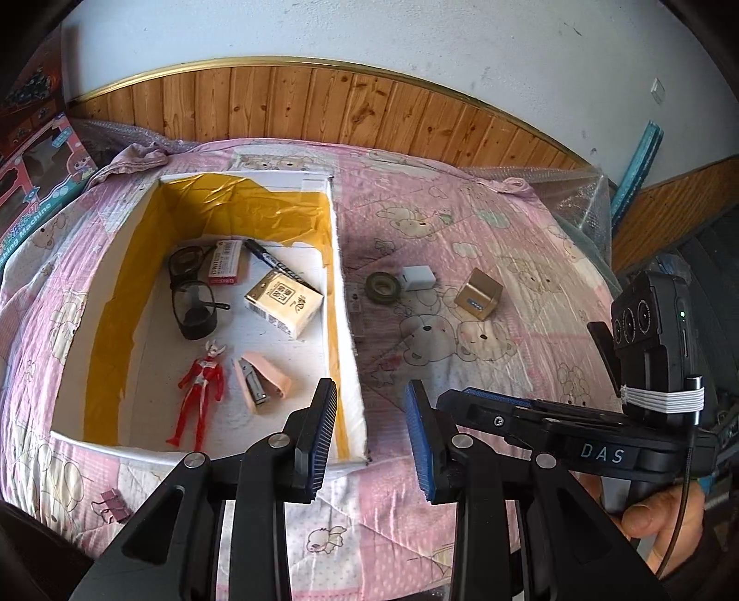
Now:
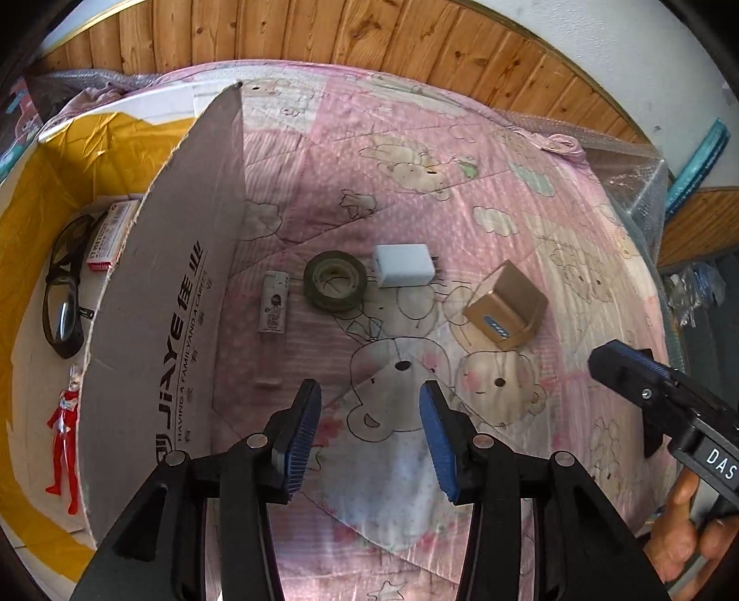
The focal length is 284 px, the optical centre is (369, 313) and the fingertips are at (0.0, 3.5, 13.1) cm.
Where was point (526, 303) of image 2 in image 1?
[489, 288]
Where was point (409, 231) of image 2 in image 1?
[417, 260]
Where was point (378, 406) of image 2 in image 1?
[418, 348]
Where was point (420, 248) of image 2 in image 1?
[425, 267]
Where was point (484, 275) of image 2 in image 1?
[463, 281]
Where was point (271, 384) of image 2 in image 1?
[360, 338]
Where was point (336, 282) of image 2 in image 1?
[383, 289]
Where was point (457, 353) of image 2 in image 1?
[455, 321]
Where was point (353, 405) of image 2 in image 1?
[405, 349]
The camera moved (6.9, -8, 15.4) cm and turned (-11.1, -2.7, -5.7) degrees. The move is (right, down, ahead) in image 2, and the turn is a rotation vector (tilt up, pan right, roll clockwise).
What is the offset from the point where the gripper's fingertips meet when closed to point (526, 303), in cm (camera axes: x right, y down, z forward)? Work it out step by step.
Same point in image 1: (489, 288)
Lens distortion: large, but it has little effect on this depth
Without the rotation = (489, 288) rotated by (11.1, 2.7, 5.7) degrees = (514, 243)
Disparity in y = 243 - 303 = -60 px
Pixels from centre = 243 - 313 = -70 px
Depth = (focal length · move down - pixels from centre · move ahead) / disparity = (284 · (-8) - (-70) · 15.4) / (-60) = (-2272 - (-1078)) / (-60) = -1194 / (-60) = 19.9 cm
Right of the camera ≈ 12.4 cm
Down from the camera ≈ -0.8 cm
Offset = (right, down, depth) - fingertips = (12.4, -0.8, 19.9) - (0.0, 3.5, 13.1) = (12.4, -4.3, 6.8) cm
Would closing now pinch that exact spot? no
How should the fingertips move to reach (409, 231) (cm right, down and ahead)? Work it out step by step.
Same point in image 1: (417, 260)
Lens distortion: small
Without the rotation = (417, 260) rotated by (11.1, 2.7, 5.7) degrees = (442, 206)
Disparity in x = 442 - 409 = 33 px
Pixels from centre = 442 - 369 = 73 px
Depth = (focal length · move right - pixels from centre · move ahead) / disparity = (284 · 6.9 - 73 · 15.4) / 33 = (1959.6 - 1124.2) / 33 = 835.4 / 33 = 25.3 cm
Right of the camera ≈ 3.8 cm
Down from the camera ≈ -7.5 cm
Offset = (right, down, depth) - fingertips = (3.8, -7.5, 25.3) - (0.0, 3.5, 13.1) = (3.8, -11.0, 12.2) cm
Would closing now pinch that exact spot? no
